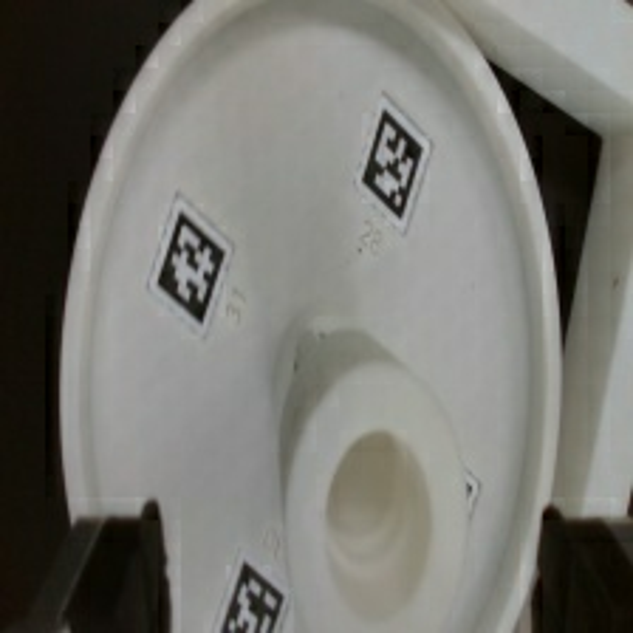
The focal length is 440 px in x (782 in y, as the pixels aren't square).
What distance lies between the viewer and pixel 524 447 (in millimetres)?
206

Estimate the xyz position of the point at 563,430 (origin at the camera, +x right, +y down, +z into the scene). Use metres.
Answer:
(0.107, 0.030, 0.198)

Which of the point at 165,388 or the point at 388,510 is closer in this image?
the point at 388,510

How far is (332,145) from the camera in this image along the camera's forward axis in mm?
189

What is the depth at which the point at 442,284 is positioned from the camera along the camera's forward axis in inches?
7.81

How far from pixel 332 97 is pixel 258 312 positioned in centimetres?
6.0

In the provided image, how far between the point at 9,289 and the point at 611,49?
243 mm

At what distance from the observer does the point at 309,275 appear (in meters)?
0.191

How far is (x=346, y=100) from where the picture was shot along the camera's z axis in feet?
0.619

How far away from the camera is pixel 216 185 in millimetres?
183

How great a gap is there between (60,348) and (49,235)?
0.026 m

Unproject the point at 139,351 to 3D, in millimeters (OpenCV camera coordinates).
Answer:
(-74, 9, 182)

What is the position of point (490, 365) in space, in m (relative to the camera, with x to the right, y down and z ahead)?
(0.077, 0.014, 0.203)

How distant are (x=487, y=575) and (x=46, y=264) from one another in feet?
0.670

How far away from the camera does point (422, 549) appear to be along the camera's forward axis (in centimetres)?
10.7

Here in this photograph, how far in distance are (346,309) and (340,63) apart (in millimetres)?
58

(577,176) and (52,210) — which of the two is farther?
(577,176)

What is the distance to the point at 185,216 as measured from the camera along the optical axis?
18.2 cm

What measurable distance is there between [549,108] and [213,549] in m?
0.186

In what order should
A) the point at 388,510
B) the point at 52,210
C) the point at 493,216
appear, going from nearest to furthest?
the point at 388,510 → the point at 52,210 → the point at 493,216

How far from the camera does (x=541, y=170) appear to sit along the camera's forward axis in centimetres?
20.4

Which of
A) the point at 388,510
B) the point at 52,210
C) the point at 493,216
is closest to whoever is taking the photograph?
the point at 388,510

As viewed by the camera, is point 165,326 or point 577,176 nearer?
point 165,326
